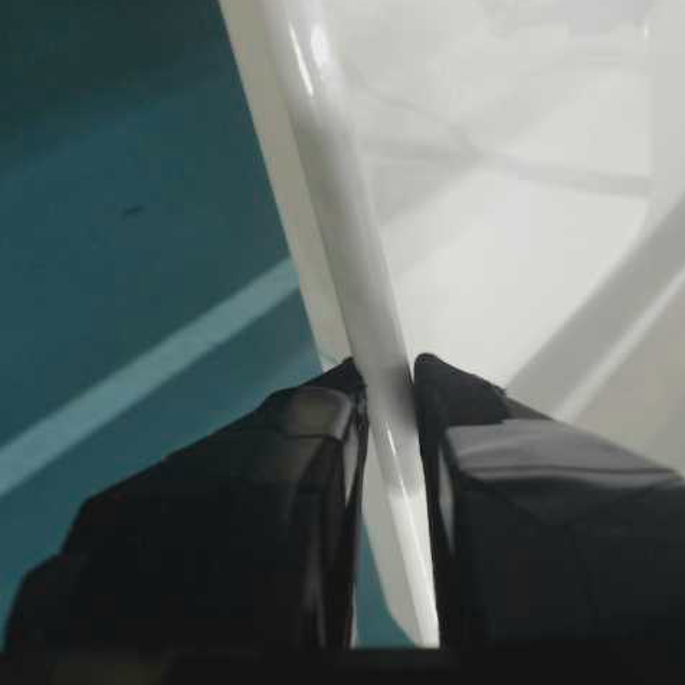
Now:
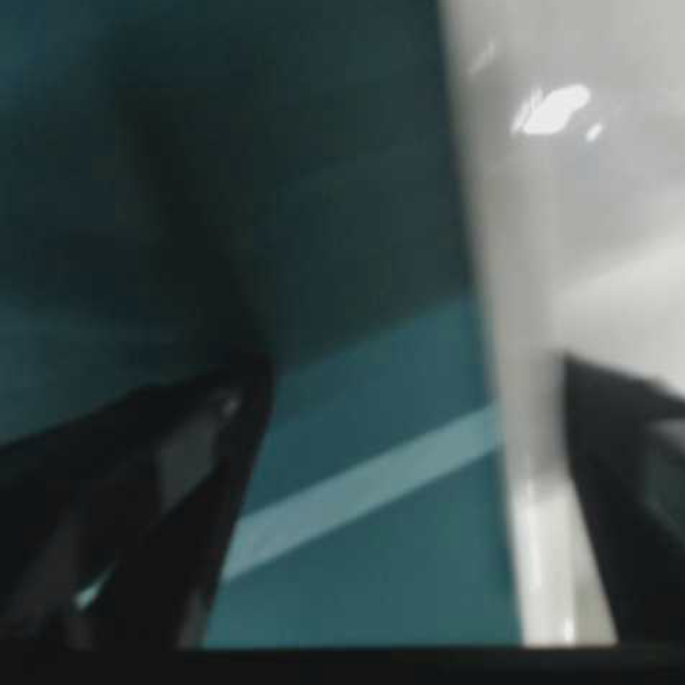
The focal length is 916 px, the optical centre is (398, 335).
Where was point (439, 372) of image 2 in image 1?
[40, 369]
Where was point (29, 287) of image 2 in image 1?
out of view
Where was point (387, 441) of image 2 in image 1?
[17, 425]
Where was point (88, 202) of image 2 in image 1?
out of view
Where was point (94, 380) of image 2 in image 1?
out of view
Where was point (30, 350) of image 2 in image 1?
out of view
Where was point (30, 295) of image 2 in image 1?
out of view
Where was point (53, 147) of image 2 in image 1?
out of view
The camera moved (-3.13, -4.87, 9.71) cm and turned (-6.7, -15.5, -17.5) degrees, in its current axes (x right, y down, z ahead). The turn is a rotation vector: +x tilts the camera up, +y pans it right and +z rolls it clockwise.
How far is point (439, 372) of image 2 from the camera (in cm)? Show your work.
Same point in image 1: (40, 369)
Lens distortion: small
With the camera's turn undone = (40, 369) rotated by (6.7, 15.5, 17.5) degrees = (321, 197)
Shift in y = 197 − 372 = -175 px
Pixels from centre = 197 − 335 = -138 px
Depth = (focal length × move down − pixels from centre × move ahead) / shift = (916 × (-4.87) − (-138) × 9.71) / (-175) = (-4460.92 − (-1339.98)) / (-175) = -3120.94 / (-175) = 17.8 cm
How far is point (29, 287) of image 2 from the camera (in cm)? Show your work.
Same point in image 1: out of view, so can't triangulate
Depth ≈ 13.2 cm
